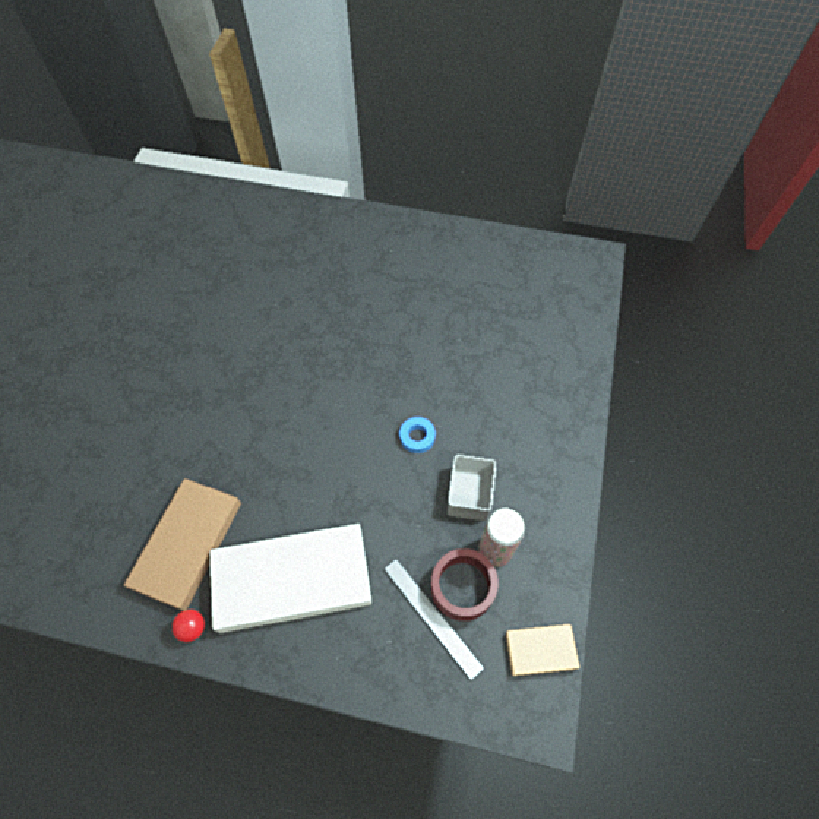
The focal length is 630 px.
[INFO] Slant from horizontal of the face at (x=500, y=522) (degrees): 1 degree
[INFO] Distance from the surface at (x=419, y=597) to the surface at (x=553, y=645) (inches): 8 inches
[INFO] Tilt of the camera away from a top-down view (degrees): 27 degrees
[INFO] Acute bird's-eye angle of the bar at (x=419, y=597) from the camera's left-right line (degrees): 51 degrees
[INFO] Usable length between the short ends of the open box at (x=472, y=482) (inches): 3 inches
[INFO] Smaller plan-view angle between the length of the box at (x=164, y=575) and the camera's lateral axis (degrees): 70 degrees
